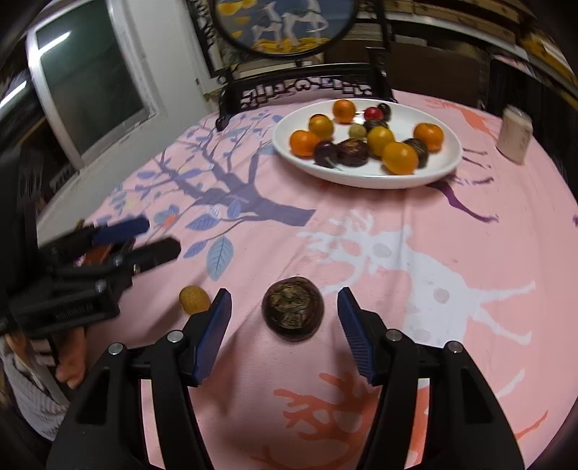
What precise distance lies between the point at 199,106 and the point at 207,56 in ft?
3.304

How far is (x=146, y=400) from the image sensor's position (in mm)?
115

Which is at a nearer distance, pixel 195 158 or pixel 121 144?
pixel 195 158

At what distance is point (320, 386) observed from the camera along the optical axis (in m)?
0.116

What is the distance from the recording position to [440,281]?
0.141 metres

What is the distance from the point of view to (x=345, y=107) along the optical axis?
0.966ft

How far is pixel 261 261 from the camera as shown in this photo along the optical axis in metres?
0.188

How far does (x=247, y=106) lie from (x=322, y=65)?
20.3 centimetres

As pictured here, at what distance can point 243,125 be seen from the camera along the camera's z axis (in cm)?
41.3

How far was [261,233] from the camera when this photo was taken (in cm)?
20.9

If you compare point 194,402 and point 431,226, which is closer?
point 194,402

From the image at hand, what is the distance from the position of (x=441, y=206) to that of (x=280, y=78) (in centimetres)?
41.8

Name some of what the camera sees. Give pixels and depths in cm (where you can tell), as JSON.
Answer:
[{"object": "pale can", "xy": [514, 131]}, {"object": "white plate", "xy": [448, 165]}, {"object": "small tan fruit", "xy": [194, 299], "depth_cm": 15.5}, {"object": "dark brown fruit", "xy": [292, 308], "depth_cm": 13.4}]

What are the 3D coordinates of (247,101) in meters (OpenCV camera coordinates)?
(-0.091, -0.321, 0.453)

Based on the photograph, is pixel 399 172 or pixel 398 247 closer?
pixel 398 247

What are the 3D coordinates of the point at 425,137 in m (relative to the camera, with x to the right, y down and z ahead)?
(0.177, -0.126, 0.221)

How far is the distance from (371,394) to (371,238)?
12.4 cm

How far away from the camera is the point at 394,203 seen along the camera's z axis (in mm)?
200
